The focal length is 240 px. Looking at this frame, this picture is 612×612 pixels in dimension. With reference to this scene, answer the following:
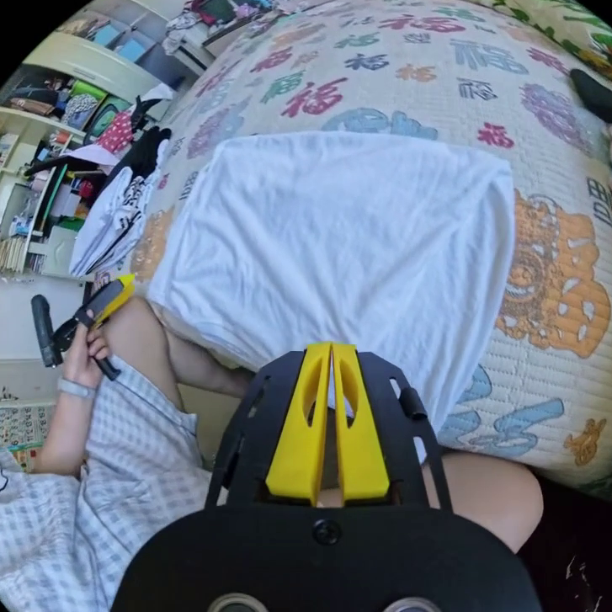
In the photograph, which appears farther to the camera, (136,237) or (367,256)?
(136,237)

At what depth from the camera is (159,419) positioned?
31.2 cm

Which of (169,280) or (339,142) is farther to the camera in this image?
(169,280)

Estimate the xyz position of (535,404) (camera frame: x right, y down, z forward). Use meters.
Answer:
(0.194, 0.074, 0.127)

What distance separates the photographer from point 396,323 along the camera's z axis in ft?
0.658

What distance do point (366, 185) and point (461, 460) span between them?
30.5 cm

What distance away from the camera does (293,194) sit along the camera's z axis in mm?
274

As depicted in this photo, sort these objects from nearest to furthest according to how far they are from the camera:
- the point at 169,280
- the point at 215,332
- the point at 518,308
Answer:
the point at 518,308 → the point at 215,332 → the point at 169,280

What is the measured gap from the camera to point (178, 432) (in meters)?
0.322

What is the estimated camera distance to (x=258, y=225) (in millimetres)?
292

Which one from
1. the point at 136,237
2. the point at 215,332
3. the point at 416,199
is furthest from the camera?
the point at 136,237

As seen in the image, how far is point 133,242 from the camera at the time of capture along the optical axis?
474 mm

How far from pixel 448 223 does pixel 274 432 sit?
0.224 m

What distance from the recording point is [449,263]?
0.616 ft

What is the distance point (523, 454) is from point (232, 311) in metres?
0.356

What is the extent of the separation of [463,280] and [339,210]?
0.142 metres

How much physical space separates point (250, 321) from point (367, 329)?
0.465 feet

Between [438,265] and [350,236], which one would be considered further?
[350,236]

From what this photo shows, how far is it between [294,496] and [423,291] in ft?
0.632

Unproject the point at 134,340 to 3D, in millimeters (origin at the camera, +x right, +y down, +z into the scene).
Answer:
(-323, 50, 378)

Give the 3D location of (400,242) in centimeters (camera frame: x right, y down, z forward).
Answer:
(8.7, -6.2, 20.9)

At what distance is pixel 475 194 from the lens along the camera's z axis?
7.23 inches

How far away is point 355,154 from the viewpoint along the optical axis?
246 millimetres
